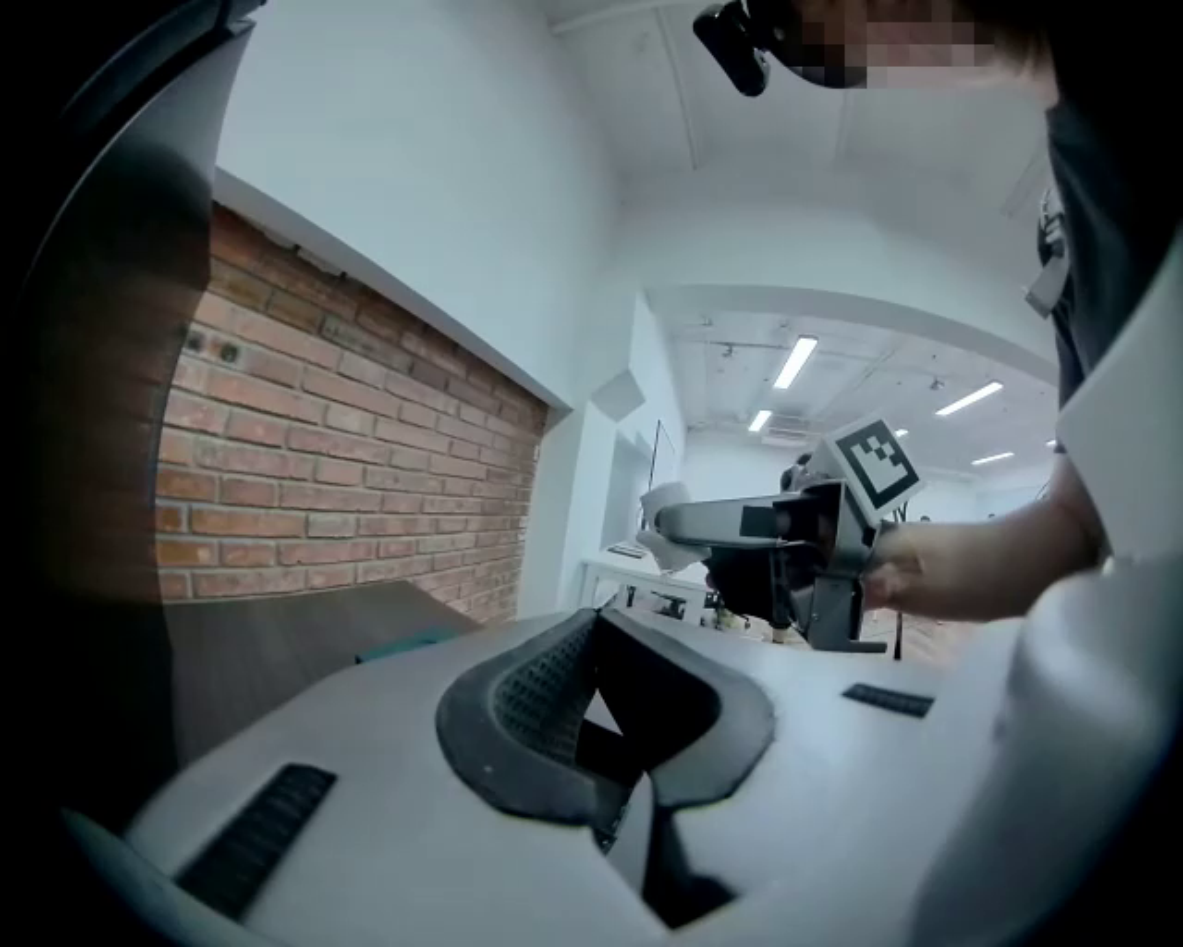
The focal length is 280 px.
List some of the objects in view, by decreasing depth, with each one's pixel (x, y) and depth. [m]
ceiling light: [804, 346]; 2.333 m
white desk: [688, 585]; 1.117 m

